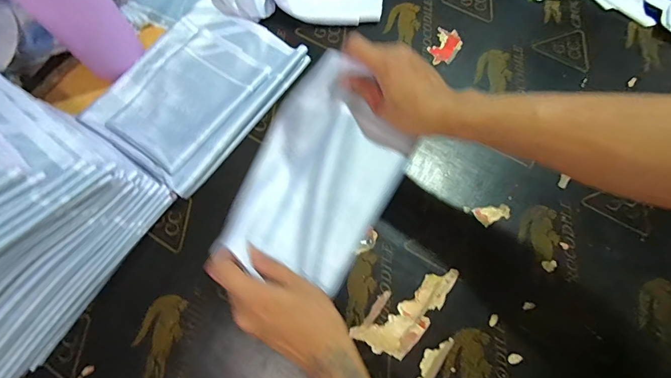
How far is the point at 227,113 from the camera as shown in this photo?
527 mm

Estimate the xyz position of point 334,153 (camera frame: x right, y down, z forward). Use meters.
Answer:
(-0.002, -0.041, 0.423)

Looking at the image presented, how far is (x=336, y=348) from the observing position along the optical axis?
328 millimetres

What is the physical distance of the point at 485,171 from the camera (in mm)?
538

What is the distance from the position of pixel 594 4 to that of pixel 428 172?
0.424 m

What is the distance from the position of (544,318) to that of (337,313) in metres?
0.300

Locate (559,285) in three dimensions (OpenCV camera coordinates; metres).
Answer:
(0.290, 0.125, 0.496)

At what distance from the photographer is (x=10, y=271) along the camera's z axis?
1.180 ft

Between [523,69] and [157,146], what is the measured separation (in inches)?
22.59

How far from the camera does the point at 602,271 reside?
502 mm

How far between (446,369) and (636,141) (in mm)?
322

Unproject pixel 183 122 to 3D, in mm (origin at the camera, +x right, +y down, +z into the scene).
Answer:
(-224, -98, 518)

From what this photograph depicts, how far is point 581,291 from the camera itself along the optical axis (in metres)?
0.493

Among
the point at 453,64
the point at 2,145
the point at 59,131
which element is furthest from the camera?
the point at 453,64

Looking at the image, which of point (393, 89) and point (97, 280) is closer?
point (393, 89)

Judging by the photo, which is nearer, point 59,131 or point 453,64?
point 59,131

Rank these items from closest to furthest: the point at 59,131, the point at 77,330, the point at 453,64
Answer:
the point at 59,131, the point at 77,330, the point at 453,64

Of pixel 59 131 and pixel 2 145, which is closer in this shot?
pixel 2 145

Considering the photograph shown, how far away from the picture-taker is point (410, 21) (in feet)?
2.007

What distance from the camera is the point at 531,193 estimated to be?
53.1 centimetres

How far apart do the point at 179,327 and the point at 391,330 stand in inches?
10.76

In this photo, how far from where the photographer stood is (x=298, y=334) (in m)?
0.330

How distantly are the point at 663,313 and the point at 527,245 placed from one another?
0.570 ft
